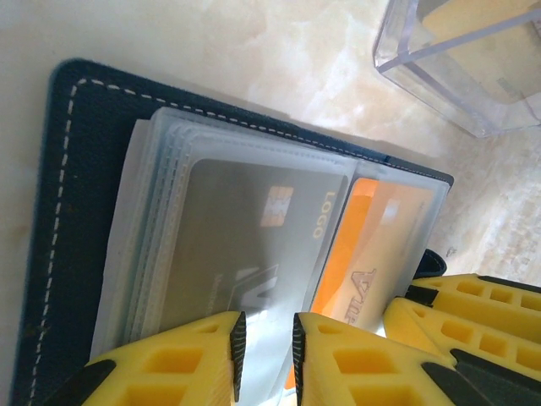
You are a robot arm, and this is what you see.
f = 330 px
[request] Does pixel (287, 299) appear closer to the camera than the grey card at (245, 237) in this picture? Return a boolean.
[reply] False
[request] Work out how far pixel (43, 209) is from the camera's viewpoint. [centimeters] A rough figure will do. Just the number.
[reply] 6
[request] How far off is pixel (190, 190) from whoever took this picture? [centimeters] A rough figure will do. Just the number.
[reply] 7
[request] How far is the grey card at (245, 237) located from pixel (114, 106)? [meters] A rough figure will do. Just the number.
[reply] 0.04
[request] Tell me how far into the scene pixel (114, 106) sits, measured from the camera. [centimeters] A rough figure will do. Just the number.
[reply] 6
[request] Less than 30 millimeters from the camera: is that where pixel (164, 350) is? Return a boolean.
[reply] False
